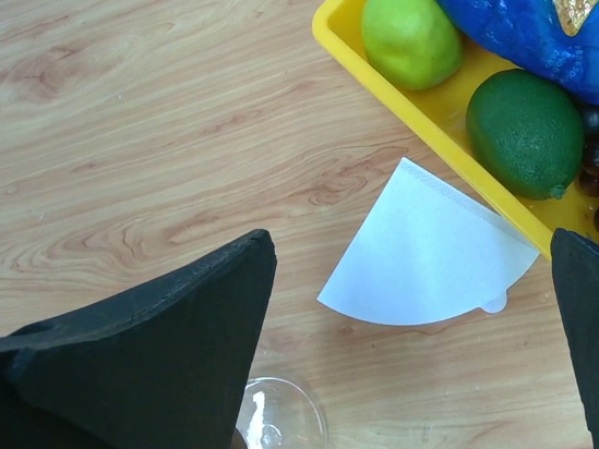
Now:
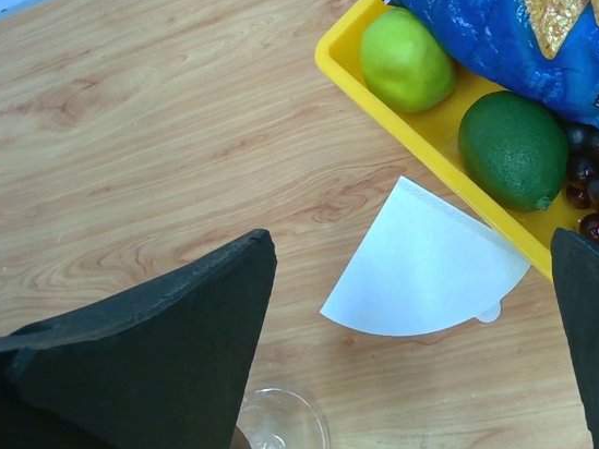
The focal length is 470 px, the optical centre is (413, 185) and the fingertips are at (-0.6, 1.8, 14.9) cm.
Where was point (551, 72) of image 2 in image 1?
[571, 50]
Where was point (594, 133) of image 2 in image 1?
out of view
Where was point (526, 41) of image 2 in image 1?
[545, 16]
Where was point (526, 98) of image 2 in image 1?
[541, 77]
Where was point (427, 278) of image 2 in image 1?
[429, 266]
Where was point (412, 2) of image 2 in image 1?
out of view
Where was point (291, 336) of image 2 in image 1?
[287, 323]
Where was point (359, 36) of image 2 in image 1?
[360, 6]
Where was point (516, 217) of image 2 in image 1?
[526, 204]
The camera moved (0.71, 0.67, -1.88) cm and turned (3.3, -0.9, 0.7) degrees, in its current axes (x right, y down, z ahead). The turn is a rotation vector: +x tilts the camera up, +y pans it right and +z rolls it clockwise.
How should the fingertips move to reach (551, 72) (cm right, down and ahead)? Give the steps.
Same point in image 1: (571, 50)
Lens distortion: small
With the camera's turn undone = (571, 50) rotated by (-3.3, 0.9, -0.7) degrees = (575, 76)
Shift in x = 575 - 551 = 24 px
Pixels from centre = 575 - 413 = 162 px
Depth = (focal length · move right - pixels from centre · move ahead) / shift = (470 · 0.71 - 162 · (-1.88)) / 24 = (333.7 - (-304.56)) / 24 = 638.26 / 24 = 26.6 cm
Right of the camera = (x - centre x) · depth / focal length = (551 - 413) · 26.6 / 470 = 7.8 cm
Down from the camera = (y - centre y) · depth / focal length = (72 - 185) · 26.6 / 470 = -6.4 cm
Offset = (right, down, depth) - fingertips = (7.8, -6.4, 26.6) - (-0.6, 1.8, 14.9) = (8.4, -8.2, 11.7) cm
Between the fingers? no
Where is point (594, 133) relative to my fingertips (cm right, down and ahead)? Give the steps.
Same point in image 1: out of view, so can't triangulate
Depth ≈ 28.3 cm
Right of the camera = (x - centre x) · depth / focal length = (594 - 413) · 28.3 / 470 = 10.9 cm
Down from the camera = (y - centre y) · depth / focal length = (133 - 185) · 28.3 / 470 = -3.1 cm
Offset = (right, down, depth) - fingertips = (10.9, -3.1, 28.3) - (-0.6, 1.8, 14.9) = (11.5, -4.9, 13.4) cm
Between the fingers? no
